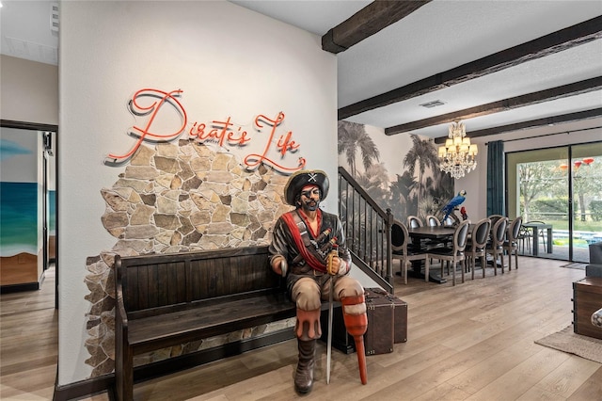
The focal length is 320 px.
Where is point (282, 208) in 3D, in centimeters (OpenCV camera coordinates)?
(-17, 8, 305)

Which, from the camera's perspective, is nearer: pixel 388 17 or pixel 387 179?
pixel 388 17

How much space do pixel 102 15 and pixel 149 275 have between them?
1843mm

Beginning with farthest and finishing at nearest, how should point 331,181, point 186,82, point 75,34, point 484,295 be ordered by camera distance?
point 484,295 > point 331,181 > point 186,82 > point 75,34

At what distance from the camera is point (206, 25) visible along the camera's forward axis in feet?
8.70

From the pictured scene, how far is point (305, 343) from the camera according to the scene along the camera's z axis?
218 centimetres

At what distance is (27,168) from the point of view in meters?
4.72

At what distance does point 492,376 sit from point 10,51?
5.34 meters

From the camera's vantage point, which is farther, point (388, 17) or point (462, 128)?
point (462, 128)

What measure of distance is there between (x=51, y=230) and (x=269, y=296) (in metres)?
6.51

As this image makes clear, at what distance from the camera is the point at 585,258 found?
269 inches

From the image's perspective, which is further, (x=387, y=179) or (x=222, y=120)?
(x=387, y=179)

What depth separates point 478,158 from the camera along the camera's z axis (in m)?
8.39

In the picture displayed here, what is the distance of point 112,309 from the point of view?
2277 millimetres

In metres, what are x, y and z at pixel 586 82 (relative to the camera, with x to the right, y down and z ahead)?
(3.96, -1.64, 4.48)

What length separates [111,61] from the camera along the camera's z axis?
2.27 meters

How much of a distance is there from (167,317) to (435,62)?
4014 mm

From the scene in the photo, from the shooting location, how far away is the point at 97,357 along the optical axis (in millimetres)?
2232

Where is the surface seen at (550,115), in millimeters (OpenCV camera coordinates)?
(4864, -1658, 6281)

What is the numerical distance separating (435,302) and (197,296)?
2.99m

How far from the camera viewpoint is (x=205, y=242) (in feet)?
8.69

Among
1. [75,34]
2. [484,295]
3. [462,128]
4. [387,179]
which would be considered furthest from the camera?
[387,179]

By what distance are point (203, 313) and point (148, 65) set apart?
6.10ft
